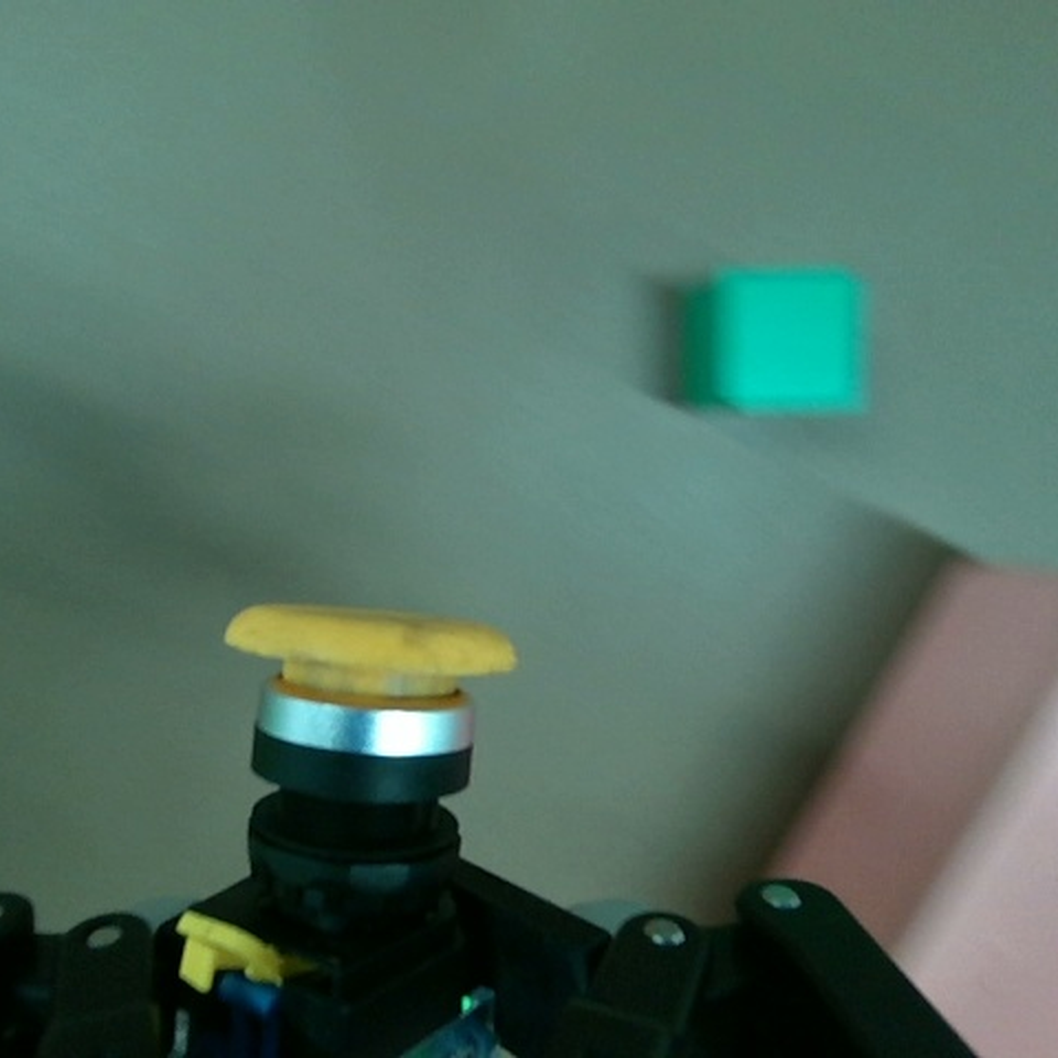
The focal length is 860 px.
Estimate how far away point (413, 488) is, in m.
0.359
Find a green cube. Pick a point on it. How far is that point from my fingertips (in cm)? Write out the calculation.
Where the fingertips would meet: pixel (387, 843), depth ≈ 16.4 cm
Green cube: pixel (774, 336), depth ≈ 30.6 cm
Forward = object depth − fingertip depth = 30.6 − 16.4 = 14.2 cm
Right of the fingertips ≈ 13.0 cm
Down from the fingertips ≈ -13.1 cm
Straight-line distance = √(forward² + right² + down²) = √(14.2² + 13.0² + (-13.1)²) = 23.3 cm
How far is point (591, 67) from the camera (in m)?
0.338
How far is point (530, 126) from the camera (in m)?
0.340
